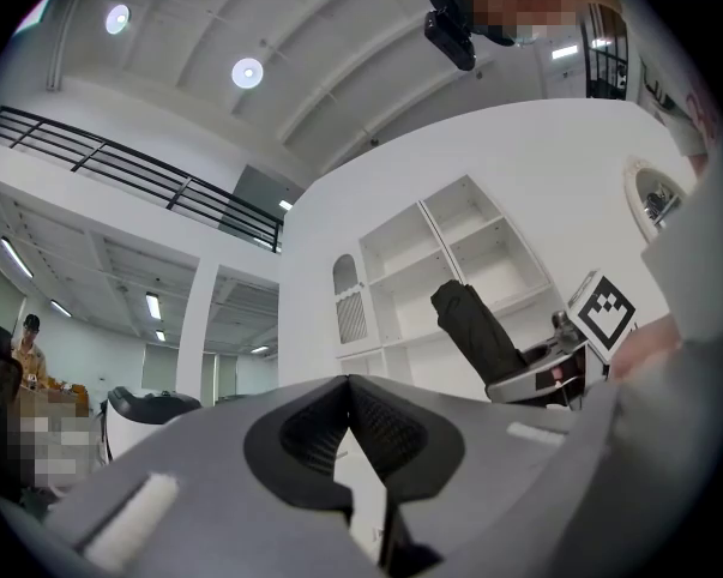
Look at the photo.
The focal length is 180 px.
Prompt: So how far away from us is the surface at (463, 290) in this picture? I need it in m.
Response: Around 0.22 m

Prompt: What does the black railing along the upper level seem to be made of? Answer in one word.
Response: metal

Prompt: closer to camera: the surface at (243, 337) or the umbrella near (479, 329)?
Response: The umbrella near (479, 329)

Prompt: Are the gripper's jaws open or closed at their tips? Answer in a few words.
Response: closed, tips touching

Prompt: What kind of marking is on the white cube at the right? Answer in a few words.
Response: a black-and-white square marker pattern

